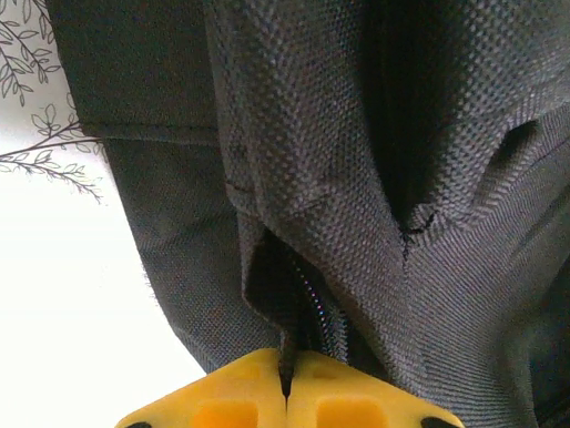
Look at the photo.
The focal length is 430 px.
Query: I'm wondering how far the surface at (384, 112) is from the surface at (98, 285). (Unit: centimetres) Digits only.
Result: 11.8
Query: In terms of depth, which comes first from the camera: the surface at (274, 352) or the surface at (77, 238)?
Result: surface at (274, 352)
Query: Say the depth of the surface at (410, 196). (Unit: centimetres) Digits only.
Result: 8.1
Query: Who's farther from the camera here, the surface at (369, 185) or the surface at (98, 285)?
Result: surface at (98, 285)
